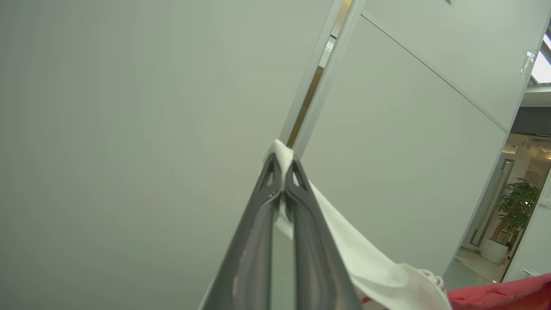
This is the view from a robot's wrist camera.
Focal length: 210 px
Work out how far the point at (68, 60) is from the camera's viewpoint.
About 44.5 cm

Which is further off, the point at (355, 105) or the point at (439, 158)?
The point at (439, 158)

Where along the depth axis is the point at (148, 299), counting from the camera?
About 58.8 cm

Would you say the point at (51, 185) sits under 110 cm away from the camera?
Yes

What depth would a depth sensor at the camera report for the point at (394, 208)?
About 78.5 cm

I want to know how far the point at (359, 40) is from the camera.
About 63.5 cm

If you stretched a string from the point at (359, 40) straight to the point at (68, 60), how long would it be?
About 75.8 cm

